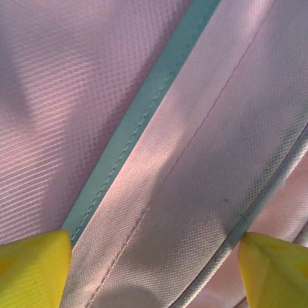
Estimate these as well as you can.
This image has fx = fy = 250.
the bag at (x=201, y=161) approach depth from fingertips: 1.5 centimetres
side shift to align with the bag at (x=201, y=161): 1.8 centimetres to the right
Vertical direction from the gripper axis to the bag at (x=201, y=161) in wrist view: up
